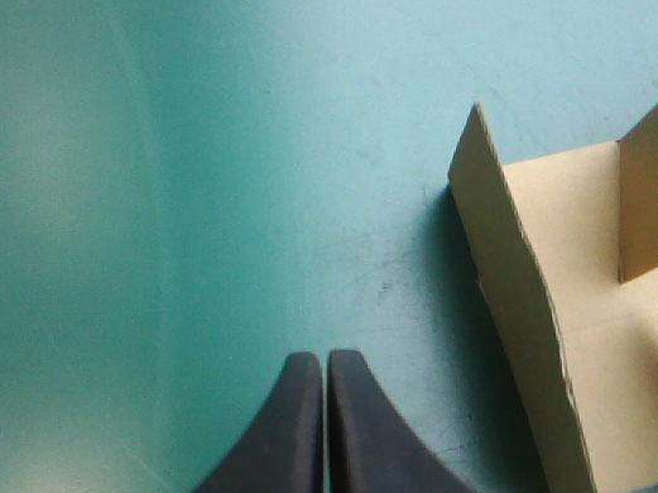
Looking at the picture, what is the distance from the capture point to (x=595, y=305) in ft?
1.075

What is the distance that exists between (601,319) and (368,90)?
17.9 cm

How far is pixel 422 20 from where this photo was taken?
14.86 inches

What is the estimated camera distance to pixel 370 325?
33.7 cm

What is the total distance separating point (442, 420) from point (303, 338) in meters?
0.083

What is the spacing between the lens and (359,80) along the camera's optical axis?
36.8 centimetres

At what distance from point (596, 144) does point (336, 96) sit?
14.8cm

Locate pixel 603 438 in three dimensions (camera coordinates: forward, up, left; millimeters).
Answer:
(313, -94, -134)

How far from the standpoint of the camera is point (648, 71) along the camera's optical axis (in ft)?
1.218

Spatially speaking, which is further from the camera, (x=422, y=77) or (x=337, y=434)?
(x=422, y=77)

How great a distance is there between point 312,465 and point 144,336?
26.1cm

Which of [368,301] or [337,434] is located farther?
[368,301]

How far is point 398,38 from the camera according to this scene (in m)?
0.375

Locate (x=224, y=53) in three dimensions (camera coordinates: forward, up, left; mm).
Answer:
(369, 115, 62)

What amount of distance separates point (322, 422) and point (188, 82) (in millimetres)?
301

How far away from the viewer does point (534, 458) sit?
0.319 m

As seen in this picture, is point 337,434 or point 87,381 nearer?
point 337,434

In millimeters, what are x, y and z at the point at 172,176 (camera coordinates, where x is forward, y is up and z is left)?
(348, 39, 88)

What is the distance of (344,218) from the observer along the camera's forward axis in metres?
0.348

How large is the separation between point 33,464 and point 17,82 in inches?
8.29

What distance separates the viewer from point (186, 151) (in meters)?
0.352
